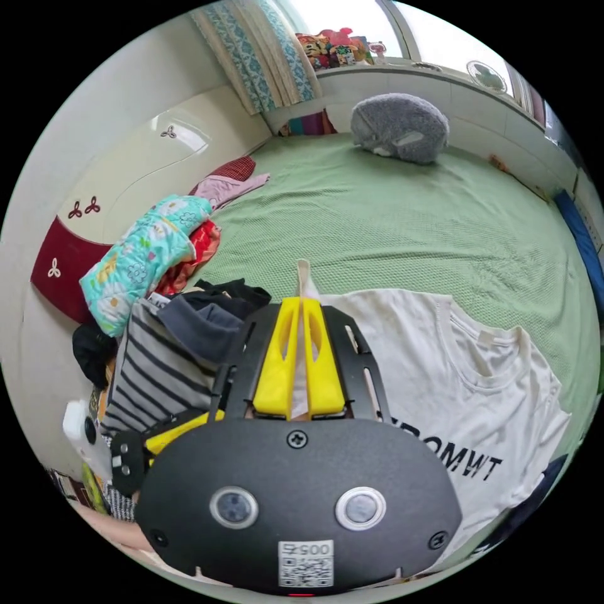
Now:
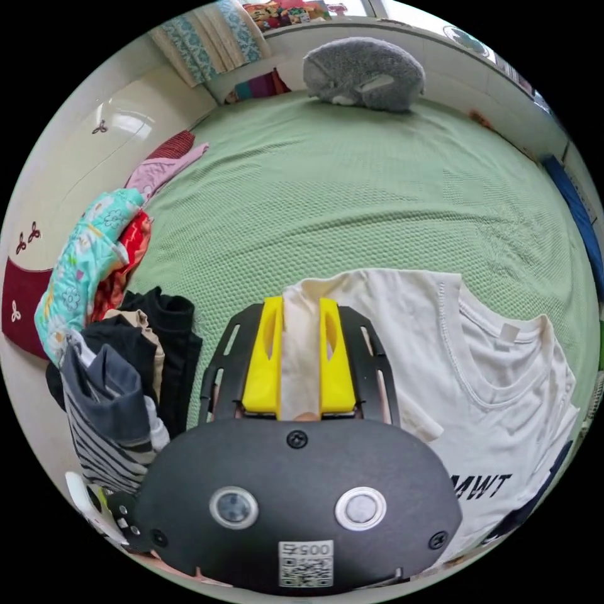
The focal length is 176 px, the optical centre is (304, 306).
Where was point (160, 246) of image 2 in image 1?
[232, 251]
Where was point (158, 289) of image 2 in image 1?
[243, 280]
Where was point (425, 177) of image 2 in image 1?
[437, 225]
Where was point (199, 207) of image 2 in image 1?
[269, 228]
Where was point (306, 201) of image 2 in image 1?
[353, 238]
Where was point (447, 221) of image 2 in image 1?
[447, 259]
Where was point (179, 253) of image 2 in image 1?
[252, 260]
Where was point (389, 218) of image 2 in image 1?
[406, 255]
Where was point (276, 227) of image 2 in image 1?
[333, 253]
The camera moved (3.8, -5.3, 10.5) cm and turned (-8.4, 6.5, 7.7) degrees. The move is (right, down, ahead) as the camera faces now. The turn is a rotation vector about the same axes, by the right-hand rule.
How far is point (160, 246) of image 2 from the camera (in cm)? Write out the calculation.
Same point in image 1: (232, 251)
Lens distortion: too large to triangulate
Depth by eye ≈ 29.0 cm
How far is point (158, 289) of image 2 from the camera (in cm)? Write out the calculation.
Same point in image 1: (243, 280)
Lens distortion: too large to triangulate
Depth by eye ≈ 18.7 cm
